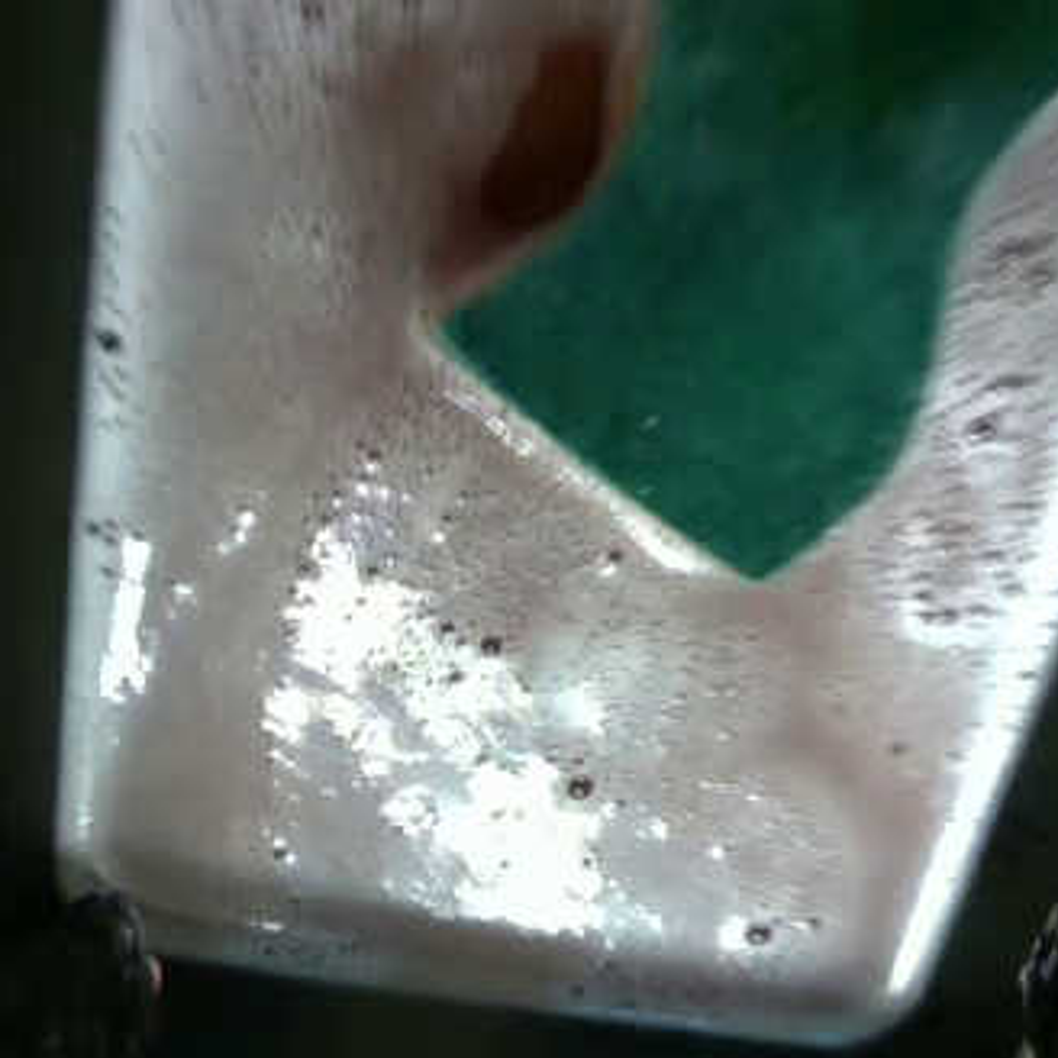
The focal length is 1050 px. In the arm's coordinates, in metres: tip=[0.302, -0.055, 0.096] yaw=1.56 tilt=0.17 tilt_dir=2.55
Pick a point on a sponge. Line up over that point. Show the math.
Sponge: at (795, 291)
Spot straight below the gripper: (539, 607)
Error right in the image: about 0.035 m
Error up in the image: about 0.055 m
Image right, in the arm's axes = (cos(yaw), sin(yaw)) = (cos(1.56), sin(1.56)) = (0.011, 1.000)
Image up, in the arm's axes = (-sin(yaw), cos(yaw)) = (-1.000, 0.011)
Move = error right * image right + error up * image up = 0.035 * (0.011, 1.000) + 0.055 * (-1.000, 0.011) = (-0.055, 0.036) m
Goal = tip + move = (0.302, -0.055) + (-0.055, 0.036) = (0.247, -0.019) m
Length of the move = sqrt((-0.055)^2 + 0.036^2) = 0.066 m
Lined up before the move (within 0.02 m)? 0.066 >= 0.02, so no
